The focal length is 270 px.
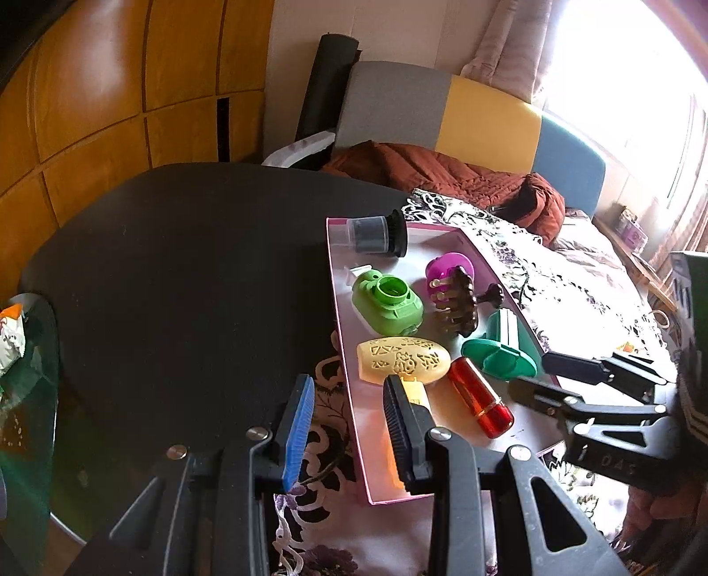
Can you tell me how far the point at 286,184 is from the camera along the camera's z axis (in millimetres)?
448

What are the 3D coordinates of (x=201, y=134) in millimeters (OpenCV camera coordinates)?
(-563, -673, 775)

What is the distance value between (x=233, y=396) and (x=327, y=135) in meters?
0.964

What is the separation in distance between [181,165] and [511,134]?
1.060m

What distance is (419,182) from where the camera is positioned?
639mm

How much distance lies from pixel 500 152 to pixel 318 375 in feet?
3.275

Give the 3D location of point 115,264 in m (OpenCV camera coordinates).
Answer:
(-0.316, -0.061, 0.265)

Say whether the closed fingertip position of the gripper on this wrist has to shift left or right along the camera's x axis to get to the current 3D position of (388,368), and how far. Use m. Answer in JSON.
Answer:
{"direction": "right", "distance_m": 0.028}

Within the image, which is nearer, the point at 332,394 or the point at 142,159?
the point at 332,394

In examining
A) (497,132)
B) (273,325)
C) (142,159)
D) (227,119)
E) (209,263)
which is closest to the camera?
(273,325)

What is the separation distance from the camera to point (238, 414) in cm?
17.5

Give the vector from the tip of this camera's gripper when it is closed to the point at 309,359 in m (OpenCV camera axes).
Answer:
(-0.030, 0.005, 0.085)

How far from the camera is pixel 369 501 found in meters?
0.118

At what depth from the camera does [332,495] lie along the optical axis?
14.4 cm

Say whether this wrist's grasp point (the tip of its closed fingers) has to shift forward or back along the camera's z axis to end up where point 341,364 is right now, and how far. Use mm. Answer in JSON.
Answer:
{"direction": "forward", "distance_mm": 56}

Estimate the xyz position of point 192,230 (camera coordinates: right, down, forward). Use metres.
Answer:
(-0.219, -0.112, 0.327)

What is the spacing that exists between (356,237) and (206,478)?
0.871 feet

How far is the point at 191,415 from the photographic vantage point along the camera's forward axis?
0.549ft

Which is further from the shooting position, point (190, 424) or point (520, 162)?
point (520, 162)

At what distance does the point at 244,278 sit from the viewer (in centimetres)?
27.2

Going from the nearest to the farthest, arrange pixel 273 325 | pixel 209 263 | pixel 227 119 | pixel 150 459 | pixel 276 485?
pixel 276 485
pixel 150 459
pixel 273 325
pixel 209 263
pixel 227 119

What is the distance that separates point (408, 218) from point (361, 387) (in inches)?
11.76

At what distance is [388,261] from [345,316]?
102 millimetres

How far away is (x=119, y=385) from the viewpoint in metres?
0.169

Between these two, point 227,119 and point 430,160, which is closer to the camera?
point 430,160

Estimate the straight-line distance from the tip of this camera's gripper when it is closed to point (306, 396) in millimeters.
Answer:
32

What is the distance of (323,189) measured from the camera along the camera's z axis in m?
0.442
